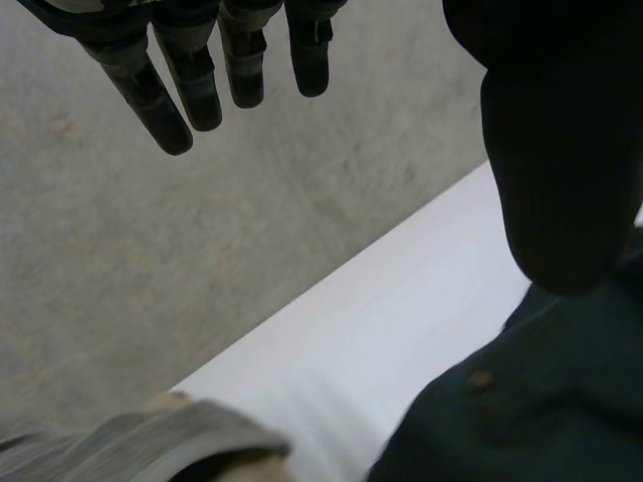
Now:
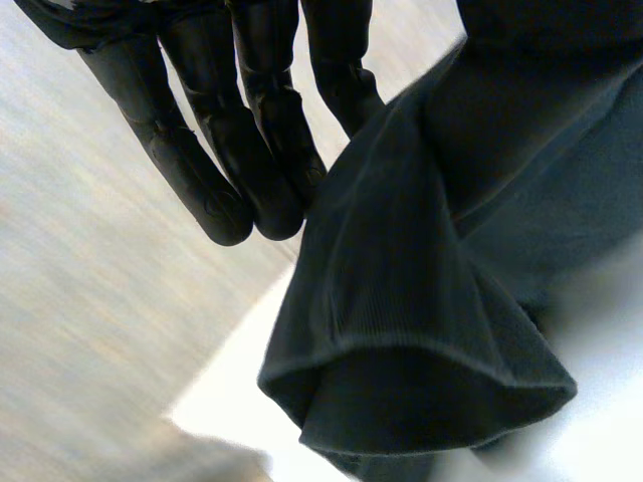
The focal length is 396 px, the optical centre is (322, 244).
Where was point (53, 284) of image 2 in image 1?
[98, 217]
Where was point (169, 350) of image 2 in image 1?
[188, 315]
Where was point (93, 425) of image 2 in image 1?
[96, 369]
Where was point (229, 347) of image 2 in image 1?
[247, 329]
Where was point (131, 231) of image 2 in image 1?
[185, 186]
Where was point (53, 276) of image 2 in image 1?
[100, 209]
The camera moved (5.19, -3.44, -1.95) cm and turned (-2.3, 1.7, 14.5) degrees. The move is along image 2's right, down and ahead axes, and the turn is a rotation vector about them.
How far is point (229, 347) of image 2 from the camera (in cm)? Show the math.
Same point in image 1: (247, 329)
Lens distortion: small
Without the rotation = (247, 329) rotated by (2.3, -1.7, -14.5) degrees = (257, 330)
Parallax in x = 257 - 229 = 28 px
Pixels from centre = 257 - 322 = -65 px
Depth = (focal length * move right - pixels from centre * move ahead) / parallax = (396 * 5.19 - (-65) * (-1.95)) / 28 = (2055.24 - 126.75) / 28 = 1928.49 / 28 = 68.9 cm
